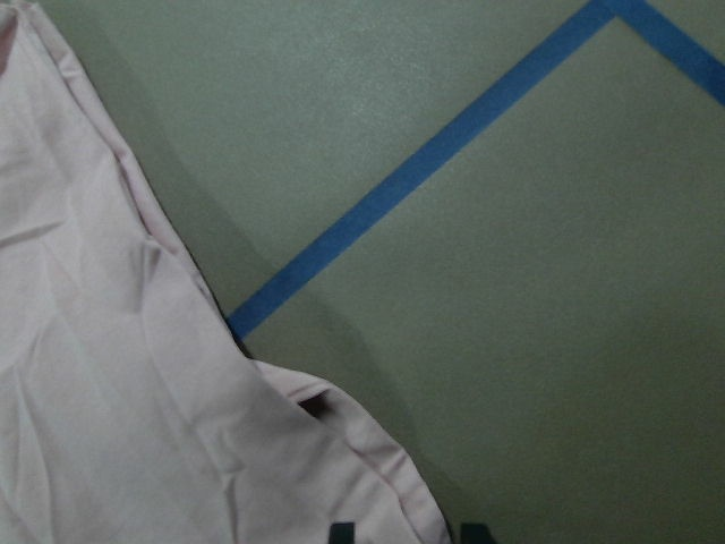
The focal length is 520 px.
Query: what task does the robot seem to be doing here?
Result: handling or folding cloth
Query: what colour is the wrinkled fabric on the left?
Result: pale pink
Query: Find the distance between the point at (553,325) and the point at (509,142). I need it in cm. Round it.
Result: 6
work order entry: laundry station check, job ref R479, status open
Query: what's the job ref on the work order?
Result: the job ref is R479.
Query: Does the T-shirt seen at (114,397) appear deeper in the image than the point at (553,325)? Return a boolean.
Result: true
Query: Report the depth value at the point at (169,341). I need it in cm. Round it.
Result: 18
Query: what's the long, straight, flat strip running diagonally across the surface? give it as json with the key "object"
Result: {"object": "tape"}
